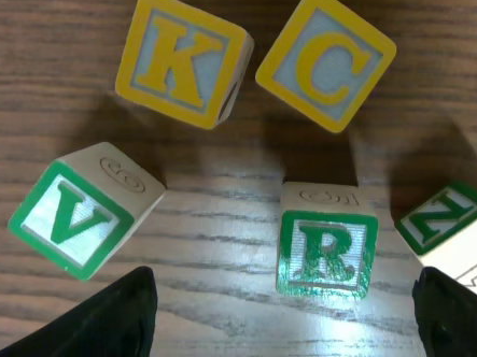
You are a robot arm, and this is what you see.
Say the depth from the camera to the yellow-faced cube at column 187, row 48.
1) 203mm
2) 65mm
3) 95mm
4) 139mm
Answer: 3) 95mm
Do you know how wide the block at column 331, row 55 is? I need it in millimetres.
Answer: 29mm
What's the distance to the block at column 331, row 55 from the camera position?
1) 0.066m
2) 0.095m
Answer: 2) 0.095m
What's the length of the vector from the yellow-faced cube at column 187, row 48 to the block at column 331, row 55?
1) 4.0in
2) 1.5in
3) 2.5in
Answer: 2) 1.5in
